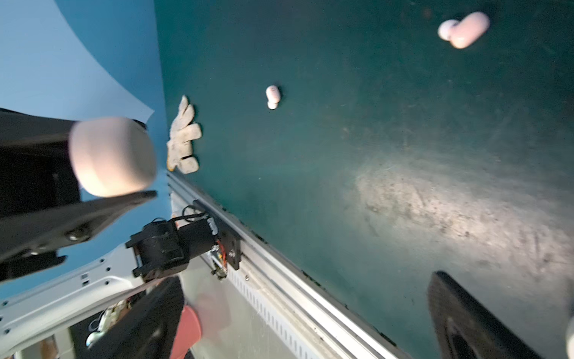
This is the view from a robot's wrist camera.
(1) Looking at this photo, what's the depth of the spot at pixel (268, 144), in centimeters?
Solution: approx. 35.7cm
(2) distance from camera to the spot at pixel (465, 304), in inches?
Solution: approx. 3.1in
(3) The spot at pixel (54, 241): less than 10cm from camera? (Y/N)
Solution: N
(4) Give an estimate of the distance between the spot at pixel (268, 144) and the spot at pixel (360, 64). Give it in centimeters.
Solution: approx. 17.3cm
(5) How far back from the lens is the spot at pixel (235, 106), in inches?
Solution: approx. 15.9in
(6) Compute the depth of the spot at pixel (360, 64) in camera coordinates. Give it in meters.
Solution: approx. 0.220m
